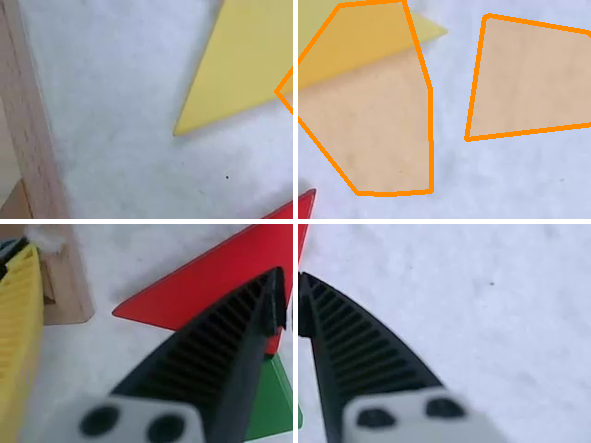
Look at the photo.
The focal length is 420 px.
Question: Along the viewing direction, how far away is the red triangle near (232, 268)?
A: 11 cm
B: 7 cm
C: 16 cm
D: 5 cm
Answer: C

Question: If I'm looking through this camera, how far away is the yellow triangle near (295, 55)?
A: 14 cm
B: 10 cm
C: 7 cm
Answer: A

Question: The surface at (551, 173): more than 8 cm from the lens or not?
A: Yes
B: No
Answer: A

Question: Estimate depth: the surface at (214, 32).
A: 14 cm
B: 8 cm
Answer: A

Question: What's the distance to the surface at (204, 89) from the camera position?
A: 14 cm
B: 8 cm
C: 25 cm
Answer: A

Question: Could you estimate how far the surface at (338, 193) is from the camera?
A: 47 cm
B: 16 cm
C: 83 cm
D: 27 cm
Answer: B

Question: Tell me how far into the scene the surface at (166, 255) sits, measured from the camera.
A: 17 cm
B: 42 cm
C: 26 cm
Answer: A

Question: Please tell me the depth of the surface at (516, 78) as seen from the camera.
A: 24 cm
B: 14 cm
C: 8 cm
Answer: B

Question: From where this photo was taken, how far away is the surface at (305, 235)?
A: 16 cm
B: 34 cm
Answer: A

